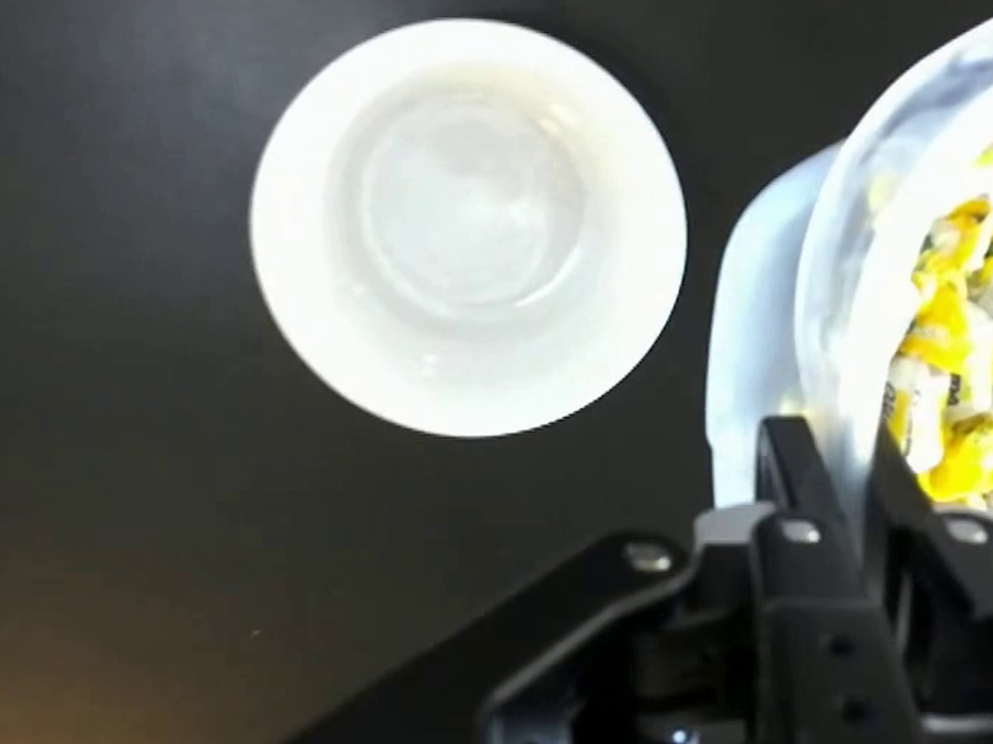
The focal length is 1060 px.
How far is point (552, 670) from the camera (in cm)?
10.2
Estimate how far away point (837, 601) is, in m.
0.107
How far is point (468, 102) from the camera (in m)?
0.452
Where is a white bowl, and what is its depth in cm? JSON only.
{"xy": [466, 226], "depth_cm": 47.2}
